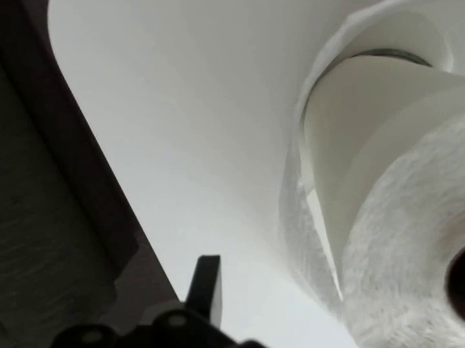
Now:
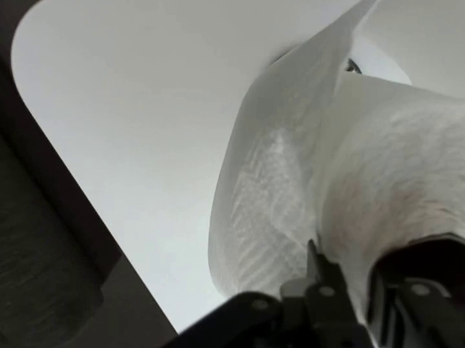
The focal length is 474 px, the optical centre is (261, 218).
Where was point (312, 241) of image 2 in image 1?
moved
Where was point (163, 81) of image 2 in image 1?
[239, 53]
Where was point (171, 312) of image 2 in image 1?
hidden
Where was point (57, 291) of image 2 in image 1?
[68, 285]
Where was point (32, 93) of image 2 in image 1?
[70, 54]
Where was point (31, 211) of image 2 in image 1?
[48, 193]
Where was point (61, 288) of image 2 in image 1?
[73, 282]
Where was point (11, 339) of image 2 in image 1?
[13, 333]
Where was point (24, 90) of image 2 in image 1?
[61, 49]
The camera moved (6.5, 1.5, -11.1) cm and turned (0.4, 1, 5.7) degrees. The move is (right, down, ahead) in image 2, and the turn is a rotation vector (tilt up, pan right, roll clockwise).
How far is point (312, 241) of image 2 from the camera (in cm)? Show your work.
In image 1: it moved, so can't triangulate
Depth by eye ≈ 16.0 cm
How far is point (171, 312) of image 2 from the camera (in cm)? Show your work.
In image 1: hidden, so can't triangulate
Depth by eye ≈ 62.6 cm
